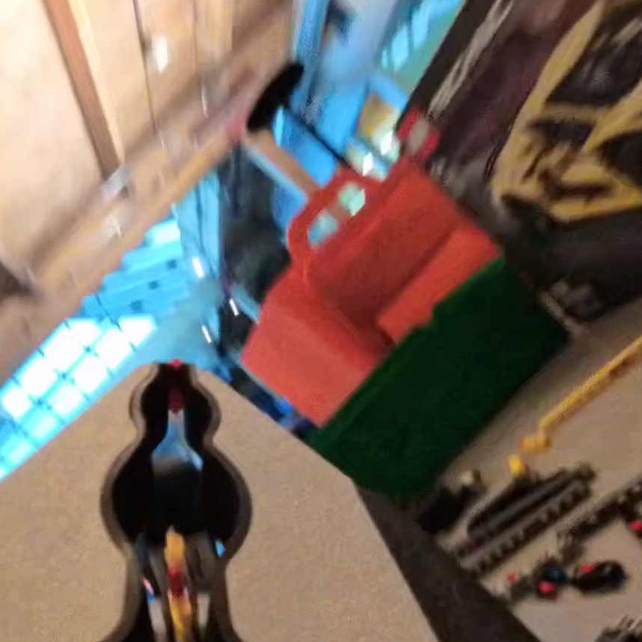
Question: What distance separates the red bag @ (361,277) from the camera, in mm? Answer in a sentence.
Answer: The red bag @ (361,277) appears at a camera distance of 860 mm.

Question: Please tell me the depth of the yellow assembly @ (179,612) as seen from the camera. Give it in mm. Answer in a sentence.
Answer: The yellow assembly @ (179,612) has a depth from the camera of 196 mm.

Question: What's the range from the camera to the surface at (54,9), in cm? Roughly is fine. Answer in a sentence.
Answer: The surface at (54,9) appears at a camera distance of 376 cm.

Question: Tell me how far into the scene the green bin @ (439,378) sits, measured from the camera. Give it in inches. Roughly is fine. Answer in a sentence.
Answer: The z-distance from the camera to the green bin @ (439,378) is 24 in.

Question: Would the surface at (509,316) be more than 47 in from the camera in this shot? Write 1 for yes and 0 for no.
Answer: 0

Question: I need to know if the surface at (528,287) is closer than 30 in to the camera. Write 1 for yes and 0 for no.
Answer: 1

